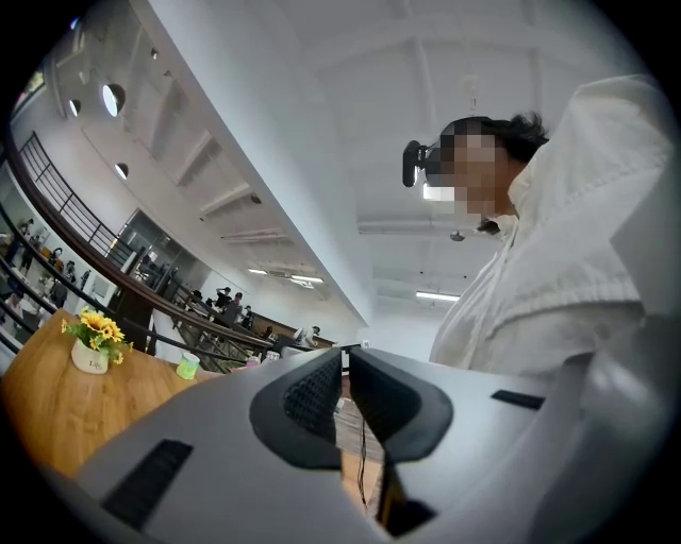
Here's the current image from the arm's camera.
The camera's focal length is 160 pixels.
Input: What depth does the camera see the point at 441,317 at? Measure in m. Roughly is fine.
Output: 4.2 m, roughly.
Input: What's the camera depth reading for the point at 213,151? Measure in m. Roughly is fine.
Output: 2.6 m.
Input: State how much farther from the camera the point at 413,240 is than the point at 378,124. Measure in m. Roughly is fine.
Output: Roughly 1.4 m farther from the camera.
Input: Does the point at 297,138 or the point at 212,165 sit farther from the camera?
Output: The point at 212,165 is farther.
Input: Estimate how far from the lens the point at 215,163 is. Measure in m. Roughly is fine.
Output: 2.8 m, roughly.
